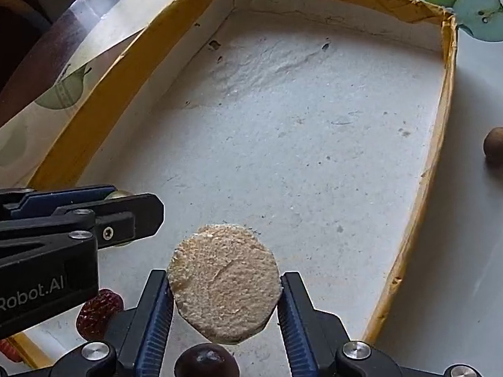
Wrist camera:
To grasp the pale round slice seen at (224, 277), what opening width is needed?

Close to 37 mm.

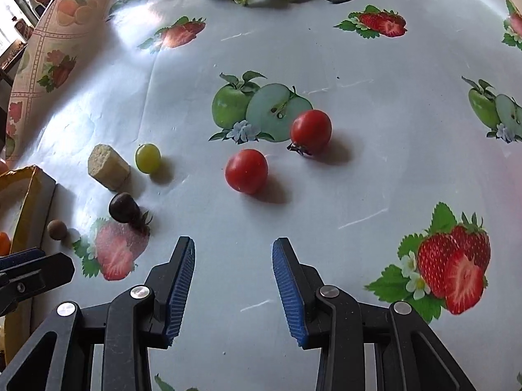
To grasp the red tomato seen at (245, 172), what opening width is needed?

Close to 29 mm.

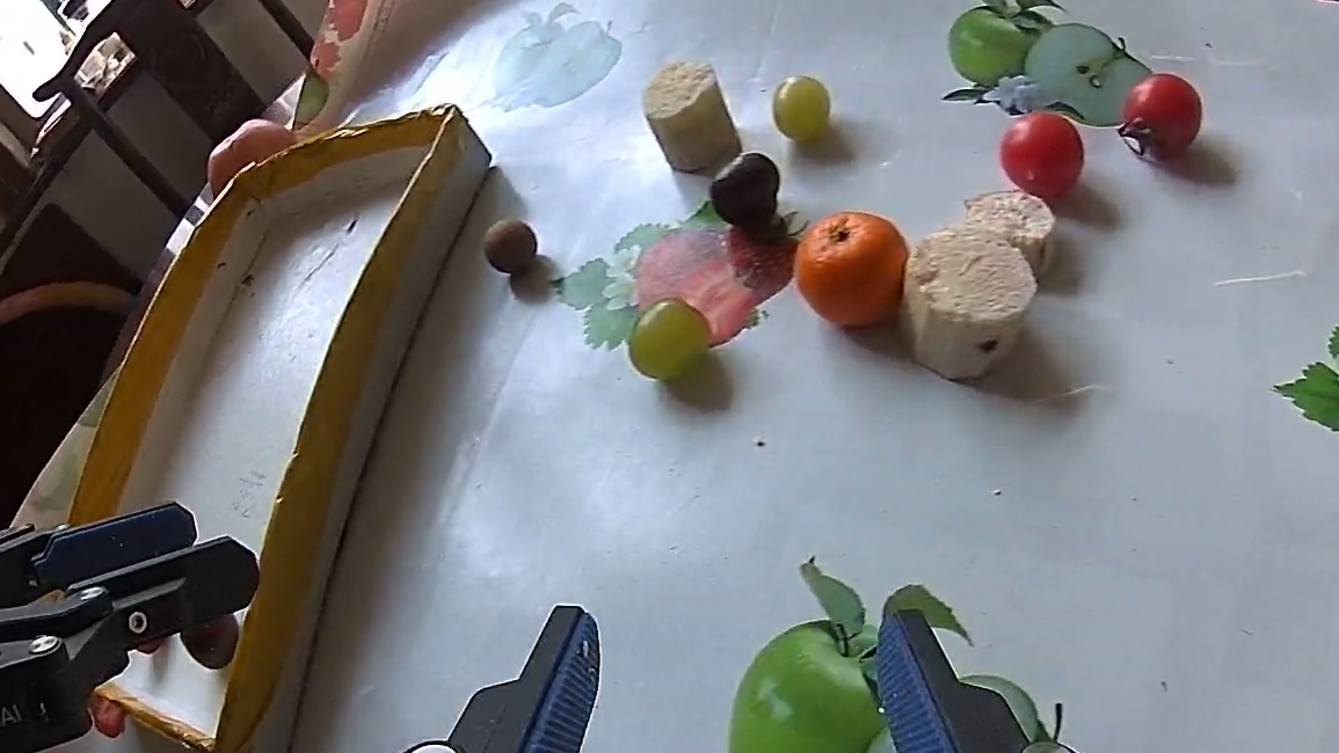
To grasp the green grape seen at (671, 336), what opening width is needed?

Close to 23 mm.

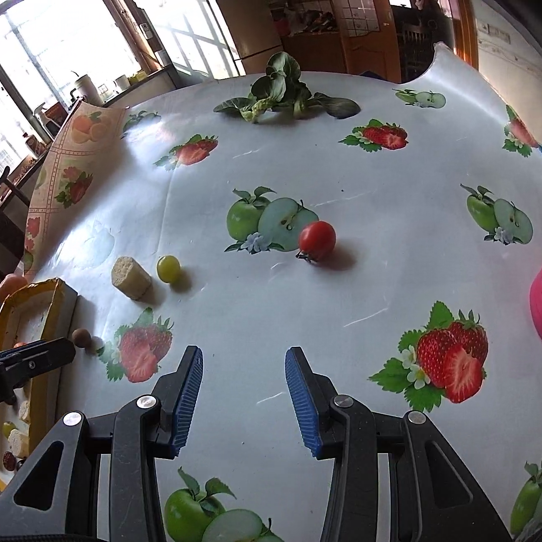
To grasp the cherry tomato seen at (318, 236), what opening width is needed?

Close to 29 mm.

